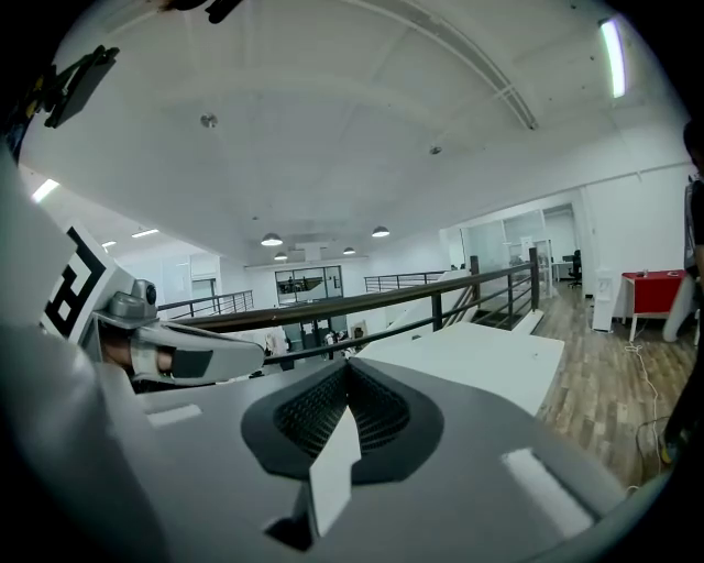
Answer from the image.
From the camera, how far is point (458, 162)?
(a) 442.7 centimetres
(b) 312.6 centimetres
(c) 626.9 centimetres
b
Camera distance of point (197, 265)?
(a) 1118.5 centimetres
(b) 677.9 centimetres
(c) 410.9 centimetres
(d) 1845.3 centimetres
c
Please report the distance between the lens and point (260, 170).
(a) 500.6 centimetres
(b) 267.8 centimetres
b
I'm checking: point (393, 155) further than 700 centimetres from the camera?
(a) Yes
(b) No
b
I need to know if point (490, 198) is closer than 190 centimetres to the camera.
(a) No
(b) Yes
a
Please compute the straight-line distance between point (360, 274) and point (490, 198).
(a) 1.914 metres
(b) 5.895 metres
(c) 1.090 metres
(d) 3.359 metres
b
